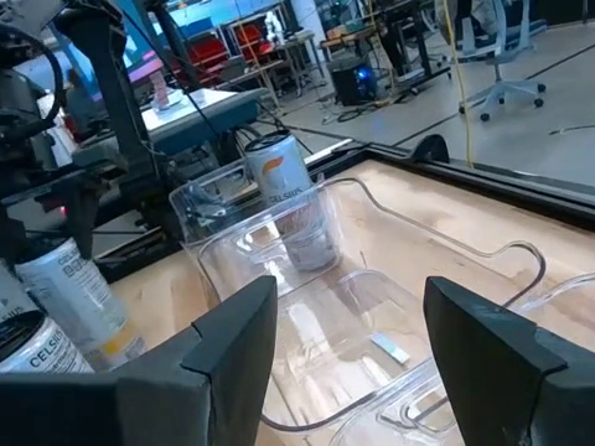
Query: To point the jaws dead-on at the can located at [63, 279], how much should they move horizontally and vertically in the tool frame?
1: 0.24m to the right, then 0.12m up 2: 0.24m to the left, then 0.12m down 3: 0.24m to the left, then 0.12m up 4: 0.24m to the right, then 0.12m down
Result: 2
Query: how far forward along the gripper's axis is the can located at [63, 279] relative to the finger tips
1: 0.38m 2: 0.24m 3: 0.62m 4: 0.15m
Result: 2
